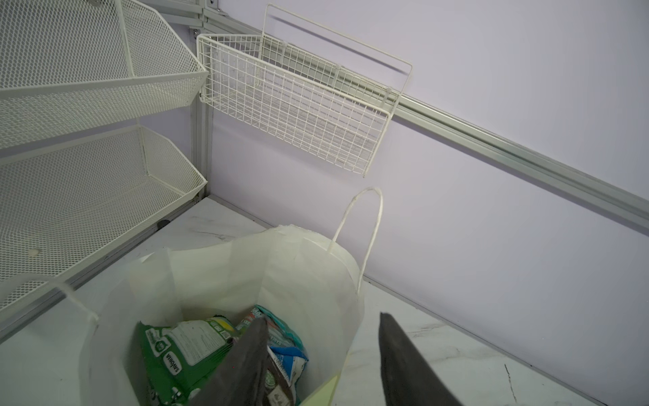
Q: In image pixels, stepping by dx = x of the dark wrapper seen at (x=277, y=390) minus x of the green packet seen at (x=176, y=351) moves you which way, left or right?
A: right
Q: In the camera image, which way does the gripper travel when it goes straight from the green packet seen at (x=176, y=351) over to the dark wrapper seen at (x=277, y=390): right or left?
A: right
